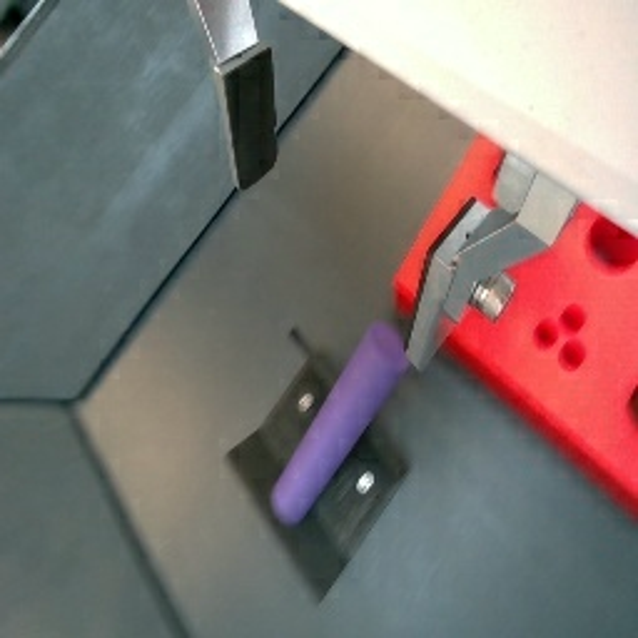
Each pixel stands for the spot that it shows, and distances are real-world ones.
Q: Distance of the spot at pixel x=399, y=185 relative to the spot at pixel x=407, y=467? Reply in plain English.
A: Around 8.2 inches.
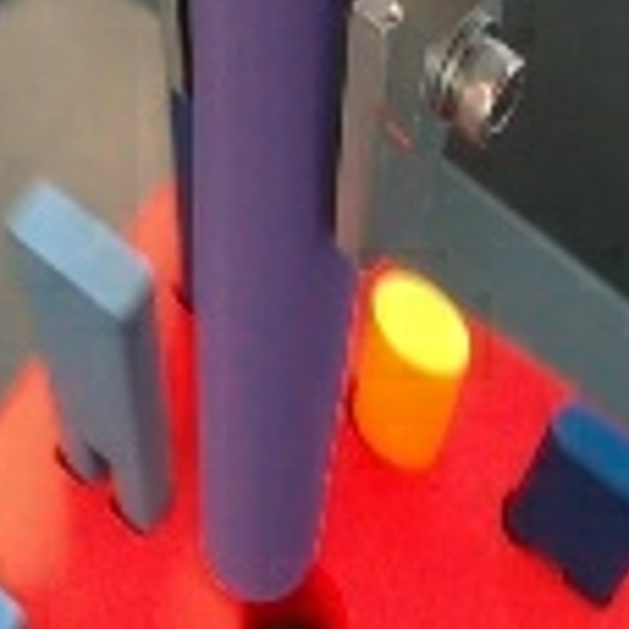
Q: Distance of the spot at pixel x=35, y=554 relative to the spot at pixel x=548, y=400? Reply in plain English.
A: Around 7.6 inches.
